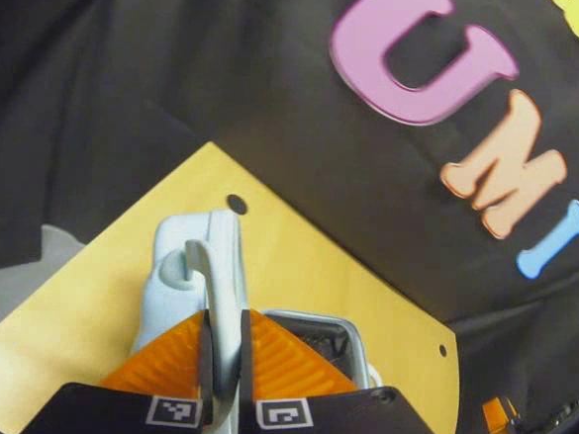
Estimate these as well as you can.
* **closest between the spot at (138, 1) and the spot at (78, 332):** the spot at (78, 332)
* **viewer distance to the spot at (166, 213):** 19.4 inches
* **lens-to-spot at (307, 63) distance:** 20.6 inches
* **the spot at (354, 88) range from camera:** 21.3 inches
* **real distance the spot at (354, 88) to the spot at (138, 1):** 18.8 inches
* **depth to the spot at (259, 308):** 19.7 inches
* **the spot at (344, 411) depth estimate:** 2.7 inches
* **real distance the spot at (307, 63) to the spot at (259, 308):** 19.7 inches
